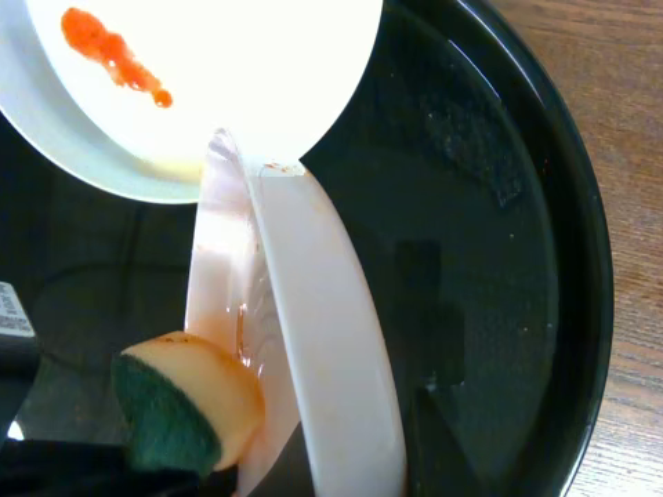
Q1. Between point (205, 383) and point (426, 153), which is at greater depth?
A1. point (426, 153)

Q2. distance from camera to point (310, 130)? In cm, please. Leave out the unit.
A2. 20.4

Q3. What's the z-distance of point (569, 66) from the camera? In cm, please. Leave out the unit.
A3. 19.9

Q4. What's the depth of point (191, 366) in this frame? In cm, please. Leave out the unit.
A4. 15.6

